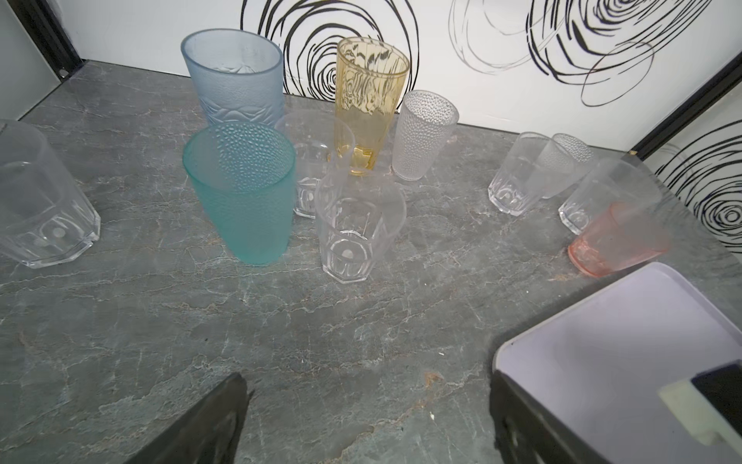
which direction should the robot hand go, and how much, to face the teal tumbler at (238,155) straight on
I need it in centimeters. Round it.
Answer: You'd go 11 cm left and 4 cm up.
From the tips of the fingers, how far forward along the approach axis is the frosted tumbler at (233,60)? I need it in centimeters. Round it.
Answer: Close to 24 cm.
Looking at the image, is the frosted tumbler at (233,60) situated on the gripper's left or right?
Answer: The frosted tumbler at (233,60)? left.
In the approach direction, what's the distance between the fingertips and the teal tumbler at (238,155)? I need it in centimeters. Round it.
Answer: The teal tumbler at (238,155) is 18 cm ahead.
